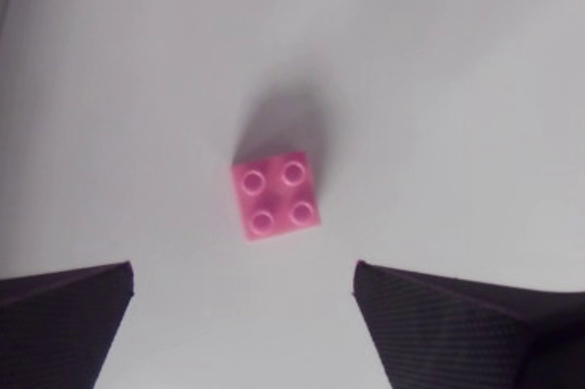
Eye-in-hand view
1. Hey, how wide's the small red duplo brick at (274, 186)?
~3.0 centimeters.
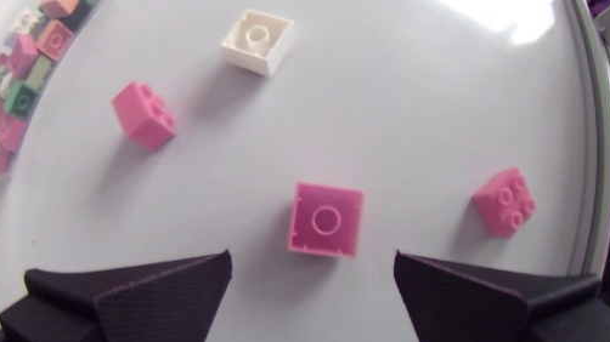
2. Hey, how wide's the pink duplo brick at (327, 206)?
~3.2 centimeters.
